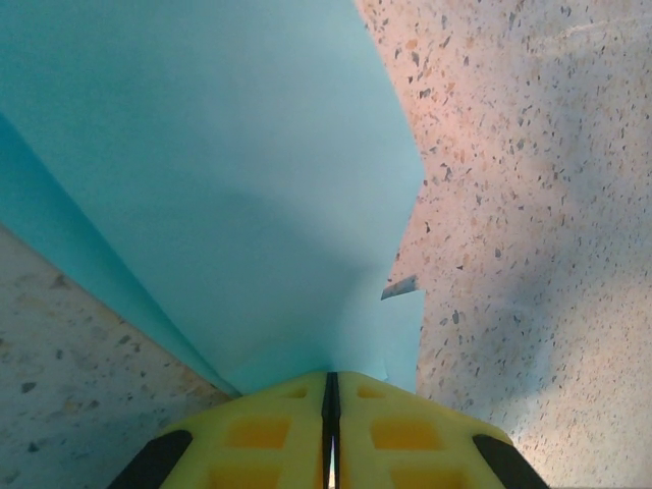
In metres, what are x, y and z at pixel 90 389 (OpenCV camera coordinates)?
(-0.038, 0.024, 0.064)

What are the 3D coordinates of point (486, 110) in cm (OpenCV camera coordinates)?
(4.5, -3.7, 11.0)

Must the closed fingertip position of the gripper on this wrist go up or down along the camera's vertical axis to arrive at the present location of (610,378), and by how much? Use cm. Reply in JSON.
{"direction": "down", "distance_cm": 4.7}

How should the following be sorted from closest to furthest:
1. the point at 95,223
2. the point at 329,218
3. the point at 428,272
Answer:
the point at 95,223 → the point at 329,218 → the point at 428,272

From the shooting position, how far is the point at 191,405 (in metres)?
0.07

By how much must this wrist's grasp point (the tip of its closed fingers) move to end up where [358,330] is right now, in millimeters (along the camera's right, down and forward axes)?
(7, -13, 4)

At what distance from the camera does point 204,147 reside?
67 mm

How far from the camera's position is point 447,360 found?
12.5 centimetres

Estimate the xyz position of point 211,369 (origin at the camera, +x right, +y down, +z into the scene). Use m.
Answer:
(-0.022, 0.024, 0.076)

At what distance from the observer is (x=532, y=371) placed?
0.17 m

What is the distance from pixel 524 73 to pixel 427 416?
104 mm

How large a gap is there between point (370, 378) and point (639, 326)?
0.843ft

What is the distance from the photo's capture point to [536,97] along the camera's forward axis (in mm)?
124

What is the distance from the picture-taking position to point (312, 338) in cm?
8.9

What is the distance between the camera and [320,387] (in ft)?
0.26

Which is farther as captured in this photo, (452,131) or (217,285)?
(452,131)

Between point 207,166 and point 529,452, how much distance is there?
197 mm

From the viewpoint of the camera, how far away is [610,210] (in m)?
0.18

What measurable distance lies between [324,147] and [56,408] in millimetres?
65

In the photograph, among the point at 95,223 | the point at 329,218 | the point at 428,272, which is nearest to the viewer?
the point at 95,223

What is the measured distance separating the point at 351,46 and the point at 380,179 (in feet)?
0.10

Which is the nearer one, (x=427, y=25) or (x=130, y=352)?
(x=130, y=352)

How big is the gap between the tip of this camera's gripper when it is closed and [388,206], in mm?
45

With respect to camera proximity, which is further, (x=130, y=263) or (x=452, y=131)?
(x=452, y=131)

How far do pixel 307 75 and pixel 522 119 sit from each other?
0.08 meters

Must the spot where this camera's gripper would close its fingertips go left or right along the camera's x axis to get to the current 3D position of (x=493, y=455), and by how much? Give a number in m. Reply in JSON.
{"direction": "right", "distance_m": 0.023}

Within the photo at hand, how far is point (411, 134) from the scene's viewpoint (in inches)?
3.74
